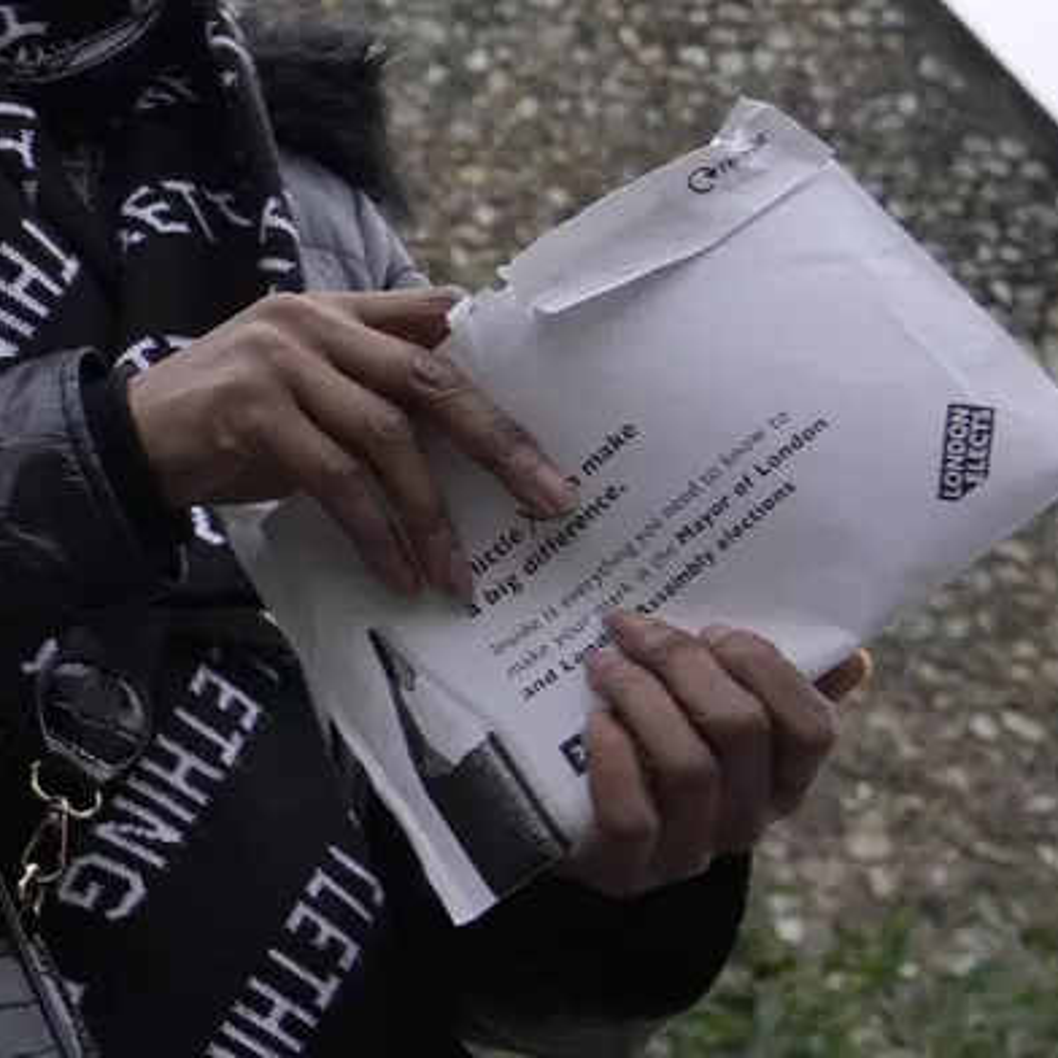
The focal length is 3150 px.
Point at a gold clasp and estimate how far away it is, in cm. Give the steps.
Pixel: (49, 843)
Endpoints: (25, 913), (66, 797)
Apparent size = sqrt((66 - 25)^2 + (913 - 797)^2) = 123 px
Physical size ≈ 3.8 cm
Distance = focal length * physical size / apparent size = 3150 * 3.8 / 123 = 97.3 cm
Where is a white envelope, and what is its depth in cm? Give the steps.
Pixel: (686, 476)
Endpoints: (354, 751), (937, 265)
Apparent size = sqrt((937 - 354)^2 + (751 - 265)^2) = 759 px
Physical size ≈ 22.0 cm
Distance = focal length * physical size / apparent size = 3150 * 22.0 / 759 = 91.3 cm
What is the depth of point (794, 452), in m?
0.914
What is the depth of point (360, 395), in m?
0.904
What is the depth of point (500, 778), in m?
0.919
